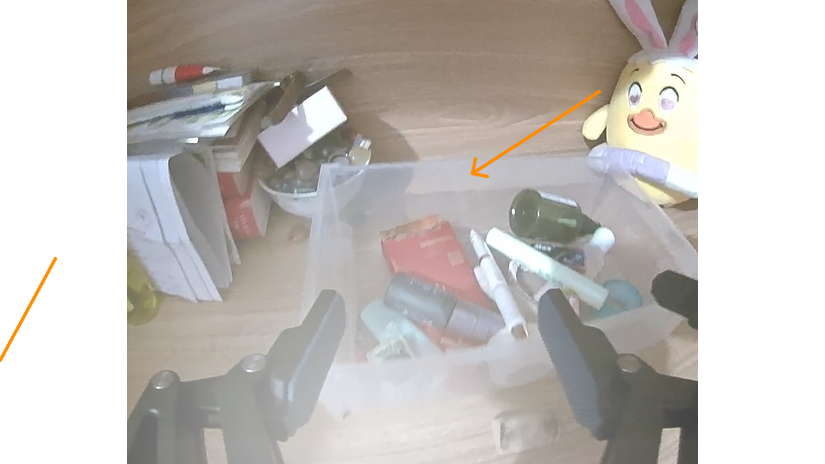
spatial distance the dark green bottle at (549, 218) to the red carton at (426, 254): 10.3 cm
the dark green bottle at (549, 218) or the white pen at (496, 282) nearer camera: the white pen
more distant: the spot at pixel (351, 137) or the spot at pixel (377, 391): the spot at pixel (351, 137)
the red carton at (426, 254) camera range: 25.1 cm
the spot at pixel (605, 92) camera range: 36.3 cm
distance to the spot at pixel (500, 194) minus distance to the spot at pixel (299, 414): 21.2 cm
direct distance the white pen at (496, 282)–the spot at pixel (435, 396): 8.6 cm
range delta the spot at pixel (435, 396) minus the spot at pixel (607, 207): -9.9 cm
